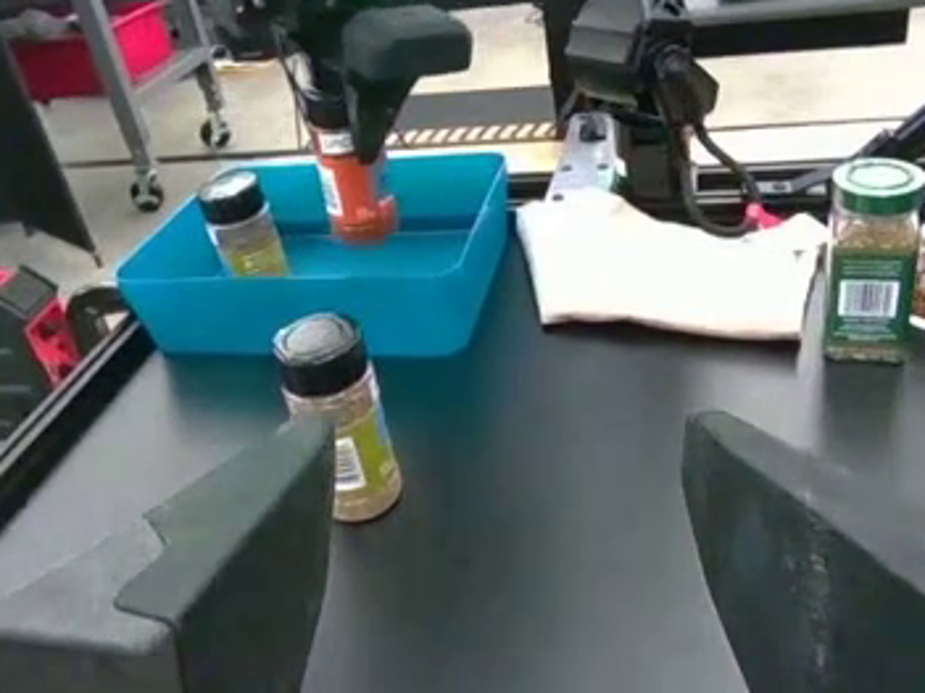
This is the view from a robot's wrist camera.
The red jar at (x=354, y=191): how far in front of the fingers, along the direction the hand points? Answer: approx. 43.9 cm
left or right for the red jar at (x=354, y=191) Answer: left
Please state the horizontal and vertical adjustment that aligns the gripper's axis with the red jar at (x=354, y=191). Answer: 6.3 cm to the left, then 6.8 cm down
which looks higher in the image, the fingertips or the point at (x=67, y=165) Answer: the point at (x=67, y=165)
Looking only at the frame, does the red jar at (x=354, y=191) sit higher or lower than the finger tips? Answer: higher
